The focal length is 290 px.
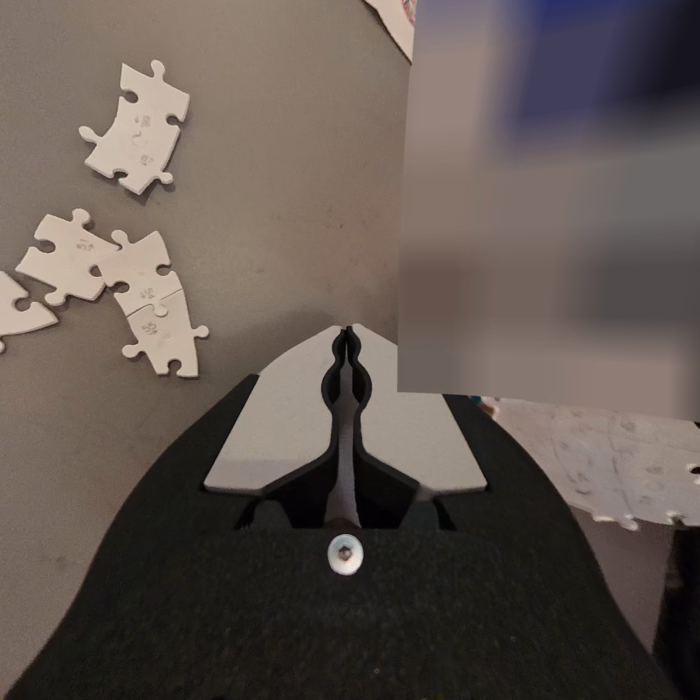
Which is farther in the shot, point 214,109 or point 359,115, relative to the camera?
point 359,115

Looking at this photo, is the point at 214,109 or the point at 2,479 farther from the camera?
the point at 214,109

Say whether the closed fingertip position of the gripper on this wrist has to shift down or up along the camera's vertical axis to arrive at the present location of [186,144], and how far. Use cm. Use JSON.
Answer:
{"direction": "up", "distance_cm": 9.3}

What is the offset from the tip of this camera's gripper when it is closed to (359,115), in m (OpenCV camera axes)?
(0.007, -0.139, 0.043)

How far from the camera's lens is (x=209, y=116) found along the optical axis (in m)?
0.15

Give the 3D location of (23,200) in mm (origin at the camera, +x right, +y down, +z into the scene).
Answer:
(-136, -62, 122)

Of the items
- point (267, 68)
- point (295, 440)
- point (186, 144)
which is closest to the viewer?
point (295, 440)

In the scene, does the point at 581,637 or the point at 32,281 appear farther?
the point at 32,281

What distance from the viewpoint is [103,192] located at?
5.22 inches

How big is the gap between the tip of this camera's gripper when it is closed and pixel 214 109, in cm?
13.6

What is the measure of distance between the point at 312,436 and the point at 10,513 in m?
0.13

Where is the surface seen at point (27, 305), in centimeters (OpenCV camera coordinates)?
(-13.1, -1.8, 11.9)

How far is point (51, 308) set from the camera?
122 millimetres

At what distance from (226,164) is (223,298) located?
0.236ft

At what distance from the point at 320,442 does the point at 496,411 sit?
14.8 centimetres

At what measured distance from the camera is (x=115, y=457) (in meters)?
0.12

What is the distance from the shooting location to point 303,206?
16.6 cm

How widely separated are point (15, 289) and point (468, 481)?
17.5cm

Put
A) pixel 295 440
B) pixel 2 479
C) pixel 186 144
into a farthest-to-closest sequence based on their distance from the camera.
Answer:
pixel 186 144, pixel 2 479, pixel 295 440

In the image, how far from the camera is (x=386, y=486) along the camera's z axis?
6.8 cm

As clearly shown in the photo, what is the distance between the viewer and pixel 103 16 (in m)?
0.14

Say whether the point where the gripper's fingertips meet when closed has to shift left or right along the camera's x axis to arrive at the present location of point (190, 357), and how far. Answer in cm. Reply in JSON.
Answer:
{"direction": "left", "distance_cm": 7.2}

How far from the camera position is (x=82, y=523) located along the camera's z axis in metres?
0.12

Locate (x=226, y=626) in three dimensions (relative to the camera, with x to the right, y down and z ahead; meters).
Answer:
(-0.017, 0.039, 0.041)

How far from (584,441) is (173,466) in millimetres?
193

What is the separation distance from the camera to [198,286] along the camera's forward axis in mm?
143

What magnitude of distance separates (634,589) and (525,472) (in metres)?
0.29
